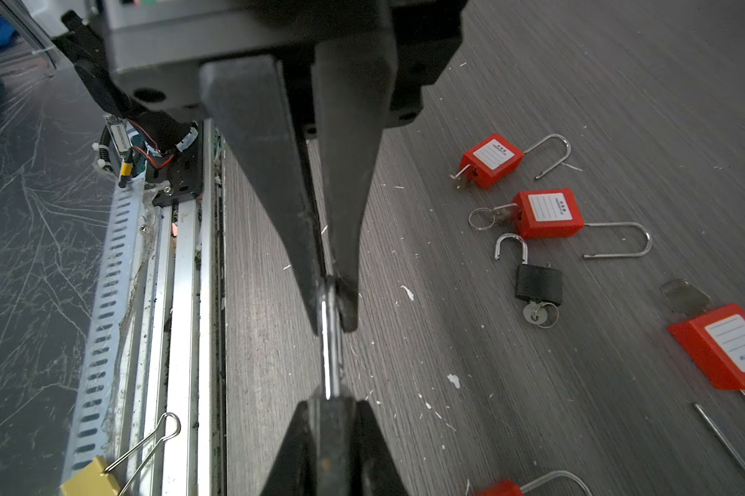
### When handing tools across in bottom-to-top image order, which of the shackle seen at (514,236) or the yellow binder clip seen at (93,487) passes over last?
the shackle

### If you pan a magnifier downward starting at the photo's top edge, which of the shackle seen at (514,236) or the yellow binder clip seen at (93,487) does it pass over first?
the shackle

### From the camera's angle, does the shackle seen at (514,236) head right if it's pushed away from the yellow binder clip seen at (93,487)?
yes

### Scanning the photo from the right edge inward, does the shackle seen at (514,236) show up earlier than the yellow binder clip seen at (93,487)?
yes

